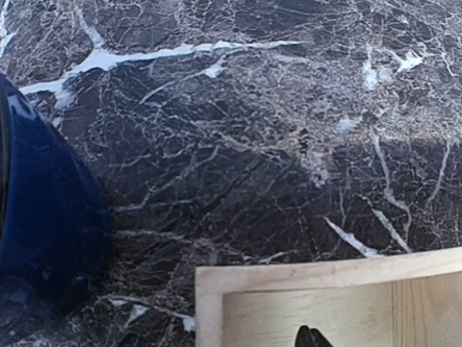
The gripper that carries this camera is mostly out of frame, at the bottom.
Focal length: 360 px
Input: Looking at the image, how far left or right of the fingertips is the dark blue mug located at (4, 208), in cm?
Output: Left by 4.2 centimetres.
